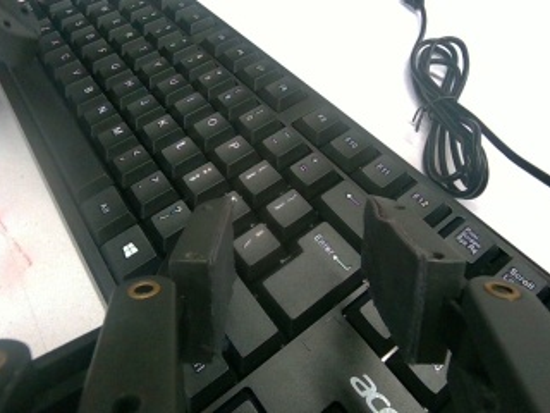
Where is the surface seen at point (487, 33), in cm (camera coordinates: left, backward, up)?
(-13.9, -24.7, 11.4)

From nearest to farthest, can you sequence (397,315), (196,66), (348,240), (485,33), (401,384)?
(397,315) → (401,384) → (348,240) → (196,66) → (485,33)

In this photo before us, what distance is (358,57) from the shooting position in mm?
233

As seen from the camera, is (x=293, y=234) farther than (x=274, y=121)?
No

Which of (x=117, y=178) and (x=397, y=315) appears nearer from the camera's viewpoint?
(x=397, y=315)

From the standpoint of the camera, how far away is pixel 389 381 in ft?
0.36

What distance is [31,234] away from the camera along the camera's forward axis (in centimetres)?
16.2

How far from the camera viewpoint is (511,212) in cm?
16.5

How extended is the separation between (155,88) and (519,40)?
0.23 metres

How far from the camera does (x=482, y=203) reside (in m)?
0.17

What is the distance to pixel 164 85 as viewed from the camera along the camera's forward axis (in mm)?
186

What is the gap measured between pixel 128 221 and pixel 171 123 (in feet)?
0.17

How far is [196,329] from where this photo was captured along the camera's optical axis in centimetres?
7.7

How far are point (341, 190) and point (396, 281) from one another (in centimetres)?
6.8

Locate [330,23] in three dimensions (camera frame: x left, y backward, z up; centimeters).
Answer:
(-3.8, -25.5, 12.5)

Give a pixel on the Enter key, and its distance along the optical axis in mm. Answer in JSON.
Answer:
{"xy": [315, 258], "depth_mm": 129}

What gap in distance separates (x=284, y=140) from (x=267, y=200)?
0.03 m

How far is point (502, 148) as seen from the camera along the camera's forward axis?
149 millimetres
